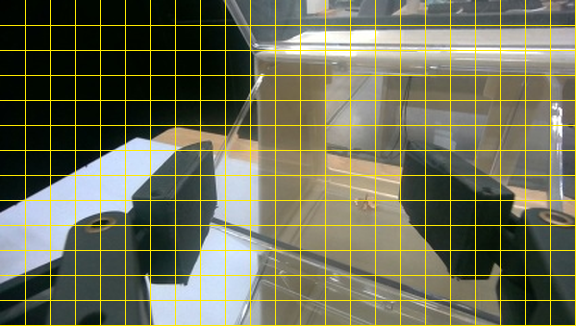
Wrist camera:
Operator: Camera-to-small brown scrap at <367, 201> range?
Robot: 240 millimeters.
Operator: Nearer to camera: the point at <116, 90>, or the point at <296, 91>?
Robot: The point at <296, 91>.
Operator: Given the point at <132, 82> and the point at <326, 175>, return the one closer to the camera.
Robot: The point at <326, 175>.
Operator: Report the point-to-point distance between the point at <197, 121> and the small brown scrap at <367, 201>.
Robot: 1346 millimeters.
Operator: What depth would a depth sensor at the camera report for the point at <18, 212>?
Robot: 481 millimeters.
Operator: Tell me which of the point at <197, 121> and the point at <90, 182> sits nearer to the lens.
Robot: The point at <90, 182>.
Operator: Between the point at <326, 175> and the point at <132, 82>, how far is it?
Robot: 1222 millimeters.
